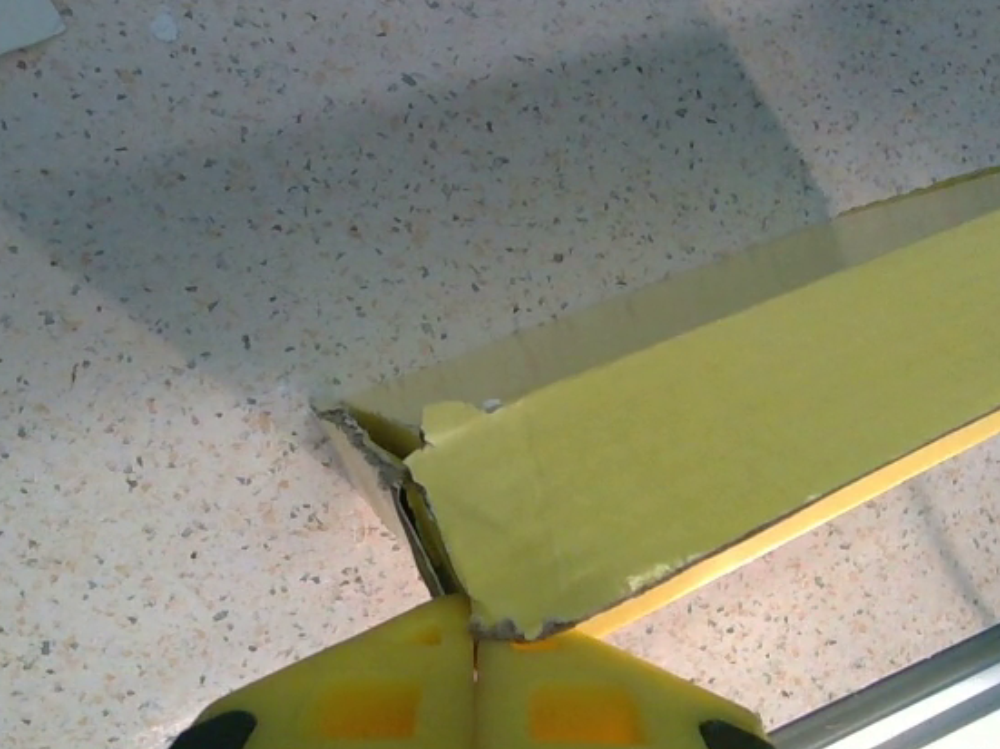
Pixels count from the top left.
[request] I want to know the distance between the gripper fingertips and the box near [721, 412]. Round it. Reply in plain English.
[reply] About 0.04 meters straight-line.
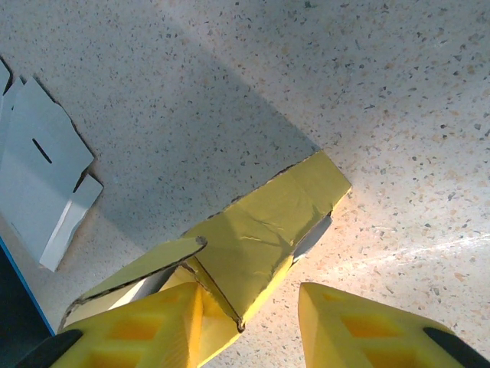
[request] I want to know the distance between the gripper fingertips and the box near [268, 222]. Round it. Reply in plain English.
[reply] About 0.03 meters straight-line.
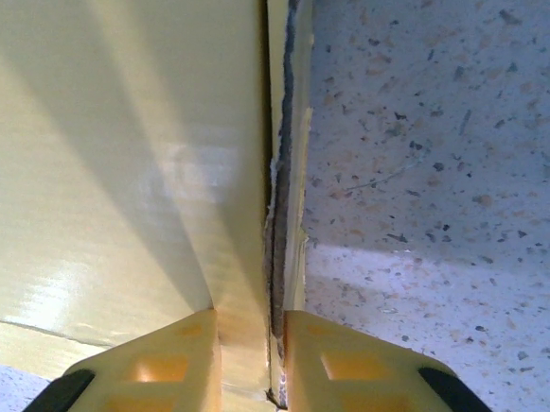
[request] I want to know the distance between the gripper fingertips and the paper box near [86, 151]. Round it. Reply in plain English.
[reply] About 0.06 meters straight-line.
